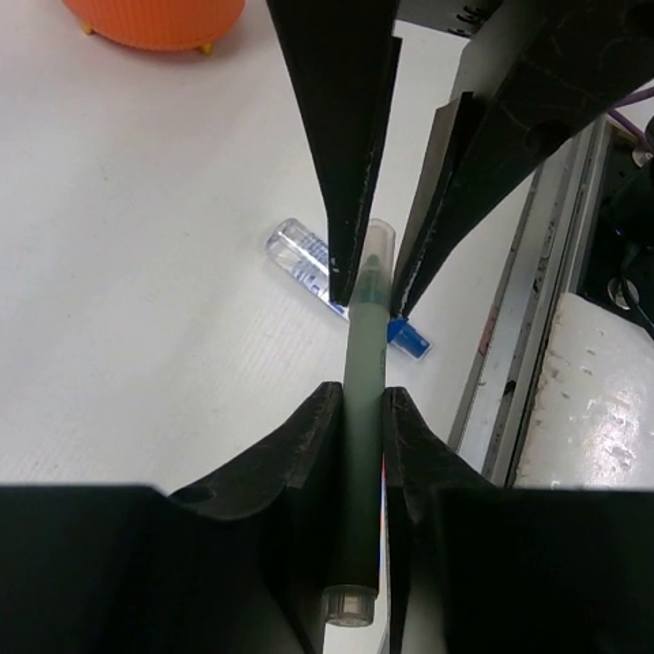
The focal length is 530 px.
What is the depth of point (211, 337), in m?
0.338
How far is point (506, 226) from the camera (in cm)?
44.0
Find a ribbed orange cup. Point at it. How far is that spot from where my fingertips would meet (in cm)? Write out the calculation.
Where the fingertips would meet: at (360, 395), depth ≈ 14.9 cm
Ribbed orange cup: at (138, 23), depth ≈ 37.3 cm
Forward = object depth − fingertip depth = 37.3 − 14.9 = 22.4 cm
Right of the fingertips ≈ -16.6 cm
Down from the fingertips ≈ -23.8 cm
Distance = √(forward² + right² + down²) = √(22.4² + (-16.6)² + (-23.8)²) = 36.7 cm
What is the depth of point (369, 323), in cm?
14.9
